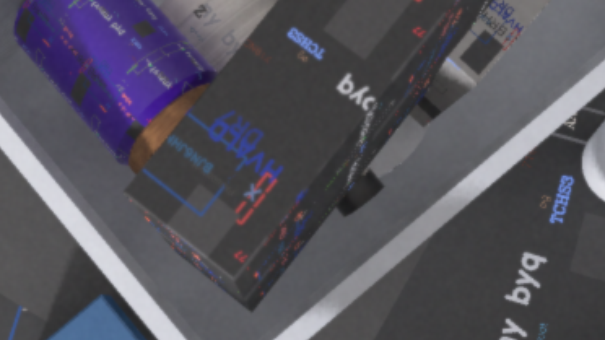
Depth to the jar at pixel [111, 54], please. Measure in inches.
23.2 inches.
Quick one: depth of the spot at [319, 130], in inches?
16.8 inches.
Identify the one closer to the camera: the spot at [69, 150] or the spot at [330, 77].
The spot at [330, 77].
So how far away from us is the spot at [291, 306] in this picture, in inches?
28.3 inches.
Depth reading at the spot at [70, 127], in inches?
28.5 inches.
Say how far the spot at [319, 130] is from the jar at pixel [111, 54]. Measure in inches.
7.9 inches.
